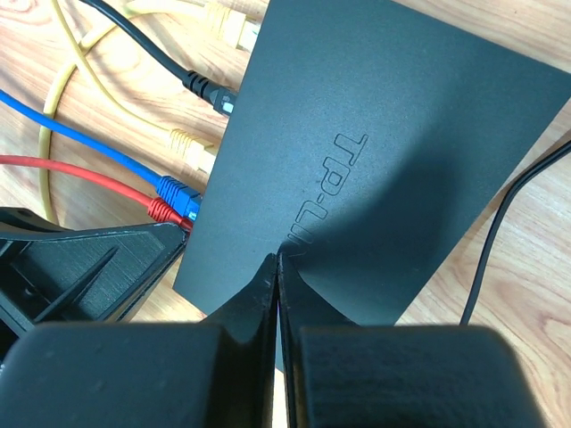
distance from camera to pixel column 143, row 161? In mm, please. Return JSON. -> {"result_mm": 204}
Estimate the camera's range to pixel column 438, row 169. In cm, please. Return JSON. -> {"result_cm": 11.3}
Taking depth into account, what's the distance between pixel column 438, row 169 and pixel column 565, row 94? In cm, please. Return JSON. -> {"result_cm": 3.8}
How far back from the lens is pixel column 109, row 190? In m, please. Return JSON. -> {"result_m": 0.223}
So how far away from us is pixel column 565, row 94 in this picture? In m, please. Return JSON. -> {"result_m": 0.095}
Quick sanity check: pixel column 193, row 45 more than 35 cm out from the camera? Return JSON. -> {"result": false}
